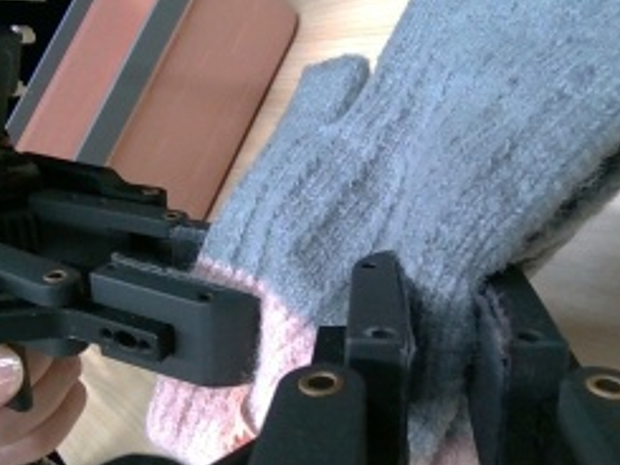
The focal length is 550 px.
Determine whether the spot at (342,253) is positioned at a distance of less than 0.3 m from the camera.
Yes
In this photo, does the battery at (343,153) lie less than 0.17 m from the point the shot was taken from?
Not in the image
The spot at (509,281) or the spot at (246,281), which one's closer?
The spot at (509,281)
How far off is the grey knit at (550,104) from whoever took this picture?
0.084 m
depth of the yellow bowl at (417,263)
Not found
